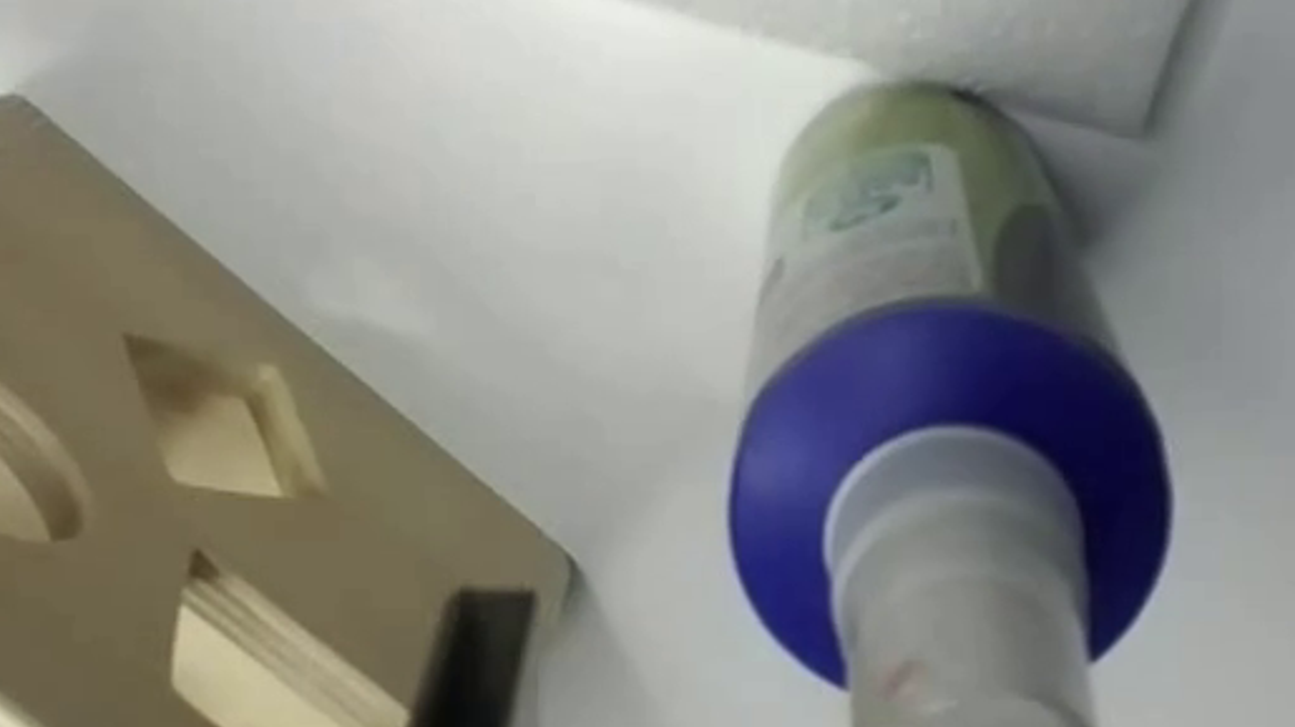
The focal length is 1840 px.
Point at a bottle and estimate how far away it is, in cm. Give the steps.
Position in the image: (946, 474)
Edges: (735, 455), (1167, 520)
Size in the image = √((1167 - 735)² + (520 - 455)²) = 437 px
True size ≈ 4.9 cm
Depth = focal length · true size / size in the image = 1840 · 4.9 / 437 = 20.6 cm
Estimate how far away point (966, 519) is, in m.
0.184
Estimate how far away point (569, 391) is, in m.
0.356
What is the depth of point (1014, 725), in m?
0.161
